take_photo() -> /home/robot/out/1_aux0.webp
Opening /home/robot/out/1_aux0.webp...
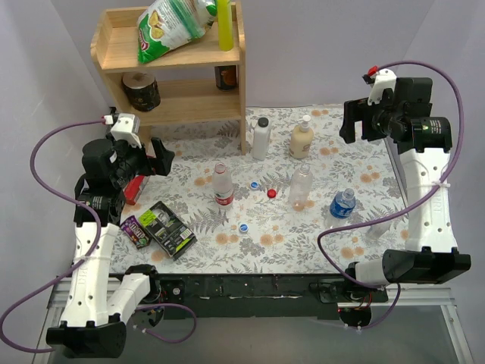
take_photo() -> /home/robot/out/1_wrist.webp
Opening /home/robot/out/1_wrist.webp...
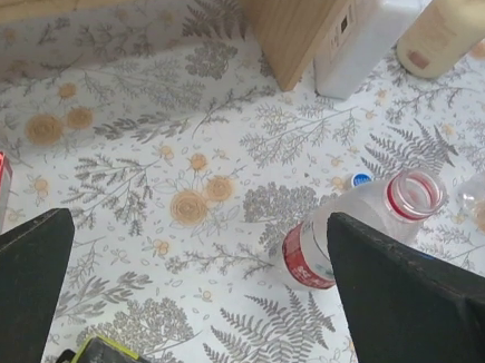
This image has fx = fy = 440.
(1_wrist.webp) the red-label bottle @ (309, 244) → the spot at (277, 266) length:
10 cm.
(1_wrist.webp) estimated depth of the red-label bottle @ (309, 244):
38 cm.
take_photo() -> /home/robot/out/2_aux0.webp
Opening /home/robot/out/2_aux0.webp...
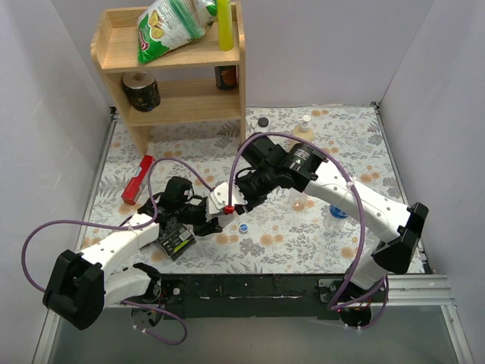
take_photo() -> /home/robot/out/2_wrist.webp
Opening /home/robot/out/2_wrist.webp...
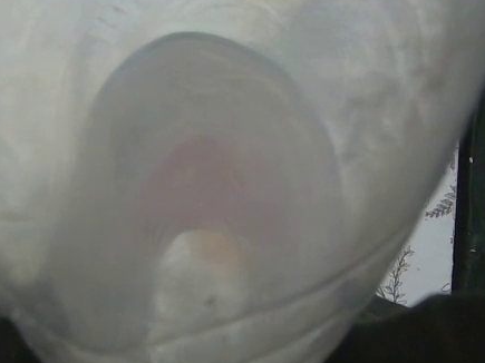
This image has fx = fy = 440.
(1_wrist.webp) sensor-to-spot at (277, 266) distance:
47 cm.
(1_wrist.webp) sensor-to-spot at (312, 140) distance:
54 cm.
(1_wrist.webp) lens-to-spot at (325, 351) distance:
45 cm.
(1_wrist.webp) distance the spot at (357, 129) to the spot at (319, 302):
22 cm.
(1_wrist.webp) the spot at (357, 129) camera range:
56 cm.
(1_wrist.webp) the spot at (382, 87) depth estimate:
60 cm.
